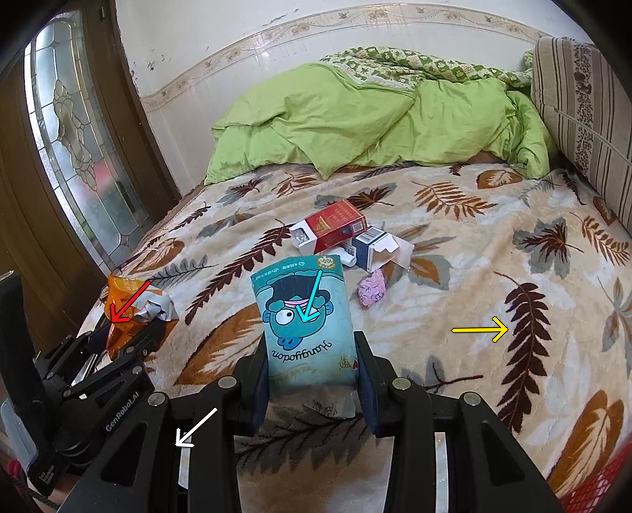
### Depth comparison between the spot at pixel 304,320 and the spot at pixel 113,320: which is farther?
The spot at pixel 113,320

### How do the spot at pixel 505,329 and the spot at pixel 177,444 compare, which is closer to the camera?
The spot at pixel 177,444

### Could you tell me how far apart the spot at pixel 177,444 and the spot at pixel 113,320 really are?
13.5 centimetres

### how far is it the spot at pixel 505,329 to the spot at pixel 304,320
19.9 centimetres

